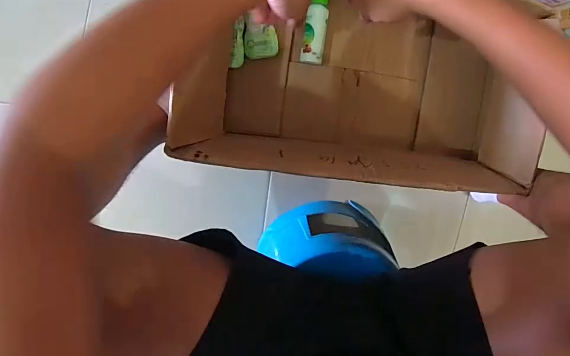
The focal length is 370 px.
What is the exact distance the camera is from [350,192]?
2.243 ft

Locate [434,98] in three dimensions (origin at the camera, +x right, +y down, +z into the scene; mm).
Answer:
(273, -146, 617)

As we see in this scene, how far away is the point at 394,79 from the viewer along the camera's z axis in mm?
609

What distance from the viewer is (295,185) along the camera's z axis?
67.5cm

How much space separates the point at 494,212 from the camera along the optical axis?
663 millimetres

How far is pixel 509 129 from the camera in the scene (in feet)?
1.627

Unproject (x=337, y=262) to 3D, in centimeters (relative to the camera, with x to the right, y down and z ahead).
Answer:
(7.2, 11.8, 49.4)

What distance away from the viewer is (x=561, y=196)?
0.380 metres

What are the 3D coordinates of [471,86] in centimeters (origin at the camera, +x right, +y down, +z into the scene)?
(34.9, -17.3, 60.6)

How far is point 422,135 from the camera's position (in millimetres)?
633

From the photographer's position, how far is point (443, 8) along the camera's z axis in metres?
0.244

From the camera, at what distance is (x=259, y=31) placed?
563mm
